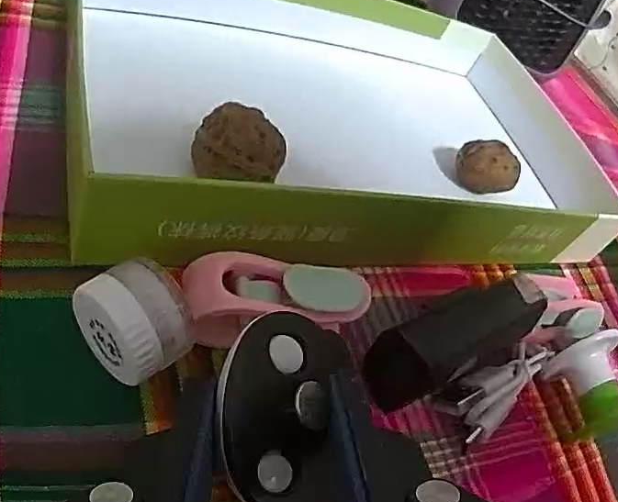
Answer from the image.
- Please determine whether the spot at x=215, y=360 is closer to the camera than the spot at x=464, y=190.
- yes
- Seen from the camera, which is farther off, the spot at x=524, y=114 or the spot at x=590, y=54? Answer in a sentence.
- The spot at x=590, y=54 is more distant.
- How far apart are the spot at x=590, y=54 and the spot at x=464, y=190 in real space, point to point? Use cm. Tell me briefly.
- 71.0 cm or so.
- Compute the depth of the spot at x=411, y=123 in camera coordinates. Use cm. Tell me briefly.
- Maybe 26.8 cm.
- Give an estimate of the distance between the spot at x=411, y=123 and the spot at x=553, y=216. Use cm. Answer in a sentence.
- They're about 9.0 cm apart.
